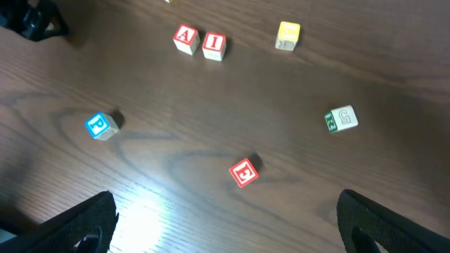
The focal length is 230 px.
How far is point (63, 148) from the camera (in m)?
0.364
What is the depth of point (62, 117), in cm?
37.4
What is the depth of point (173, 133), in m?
0.359
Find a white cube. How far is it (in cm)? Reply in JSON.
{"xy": [214, 43], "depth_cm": 35.0}
